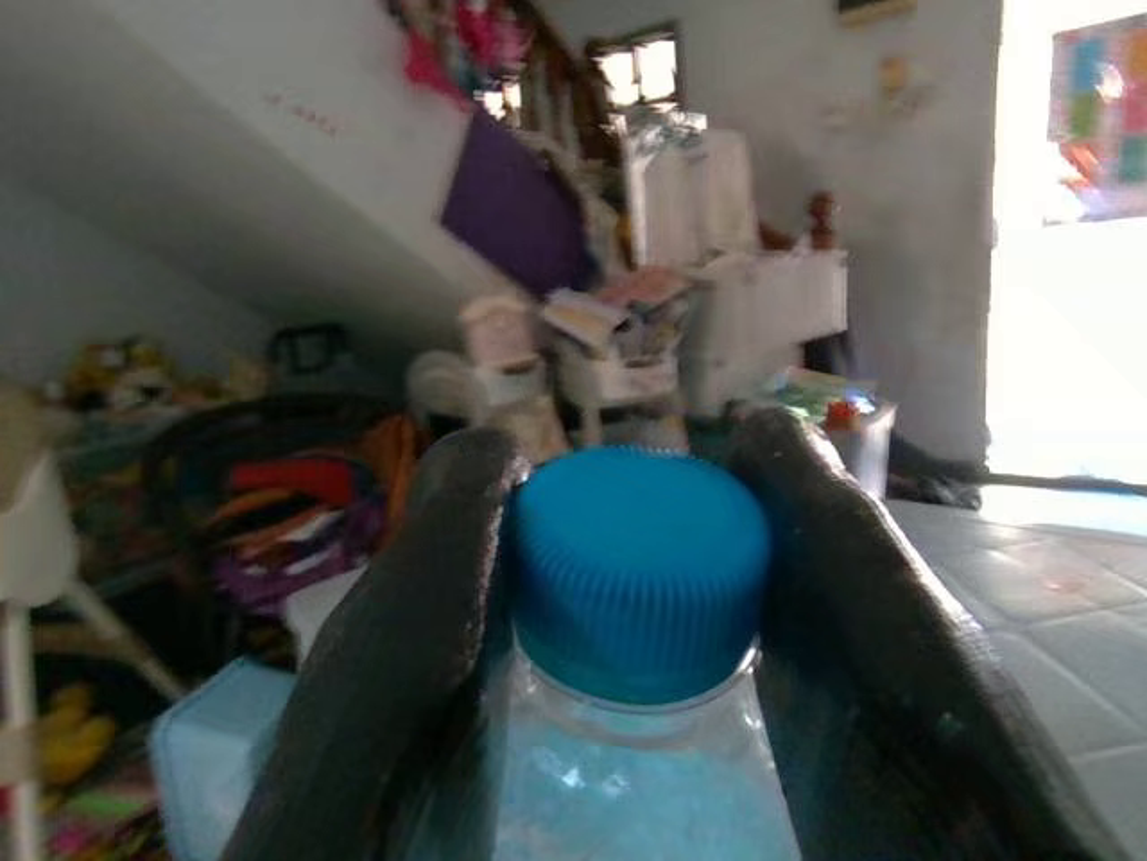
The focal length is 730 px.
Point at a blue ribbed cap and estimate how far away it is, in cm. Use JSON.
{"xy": [638, 546], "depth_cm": 7.4}
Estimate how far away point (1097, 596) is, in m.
0.497
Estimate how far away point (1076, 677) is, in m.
0.419
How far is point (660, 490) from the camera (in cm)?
8.3
